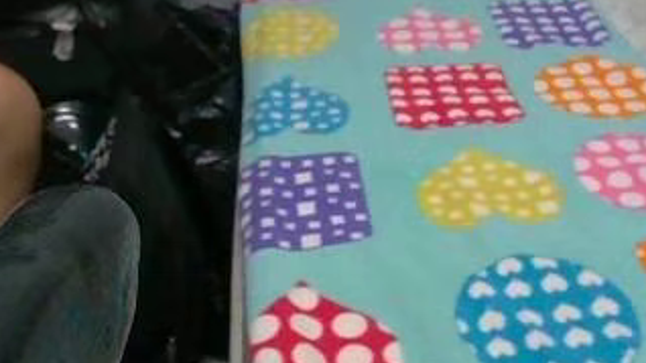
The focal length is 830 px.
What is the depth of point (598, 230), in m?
0.684
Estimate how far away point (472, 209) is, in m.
0.713
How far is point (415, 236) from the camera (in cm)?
68.2
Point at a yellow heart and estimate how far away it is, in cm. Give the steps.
Pixel: (482, 183)
Edge pixels: (419, 188), (559, 188)
Apparent size = 559 - 419 = 140 px
Physical size: about 12.4 cm
Depth = focal length * physical size / apparent size = 830 * 12.4 / 140 = 73.5 cm
